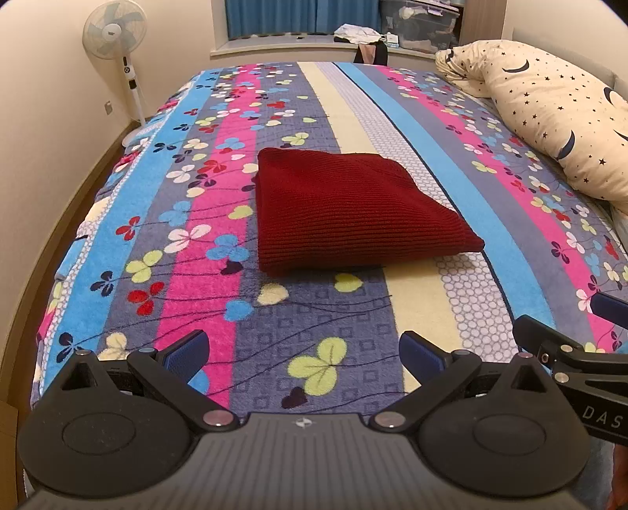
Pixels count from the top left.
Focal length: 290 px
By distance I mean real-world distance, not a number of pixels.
Going straight from the point at <349, 371> to the point at <339, 206> covers 210 millimeters.
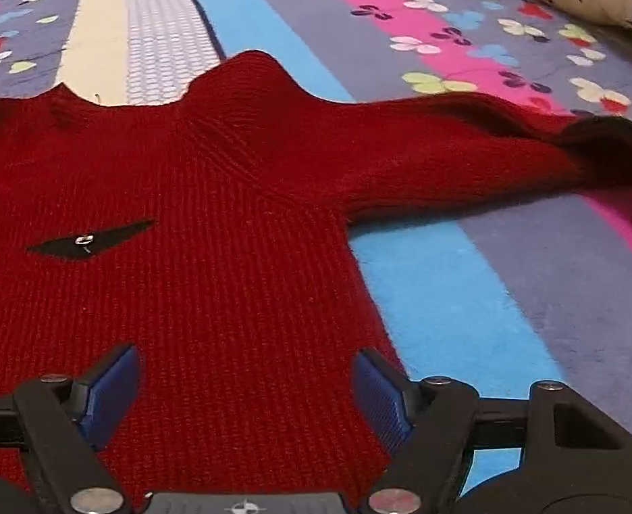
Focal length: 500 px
Going straight from the point at <134, 318> to the point at <473, 97> covers 315 millimeters.
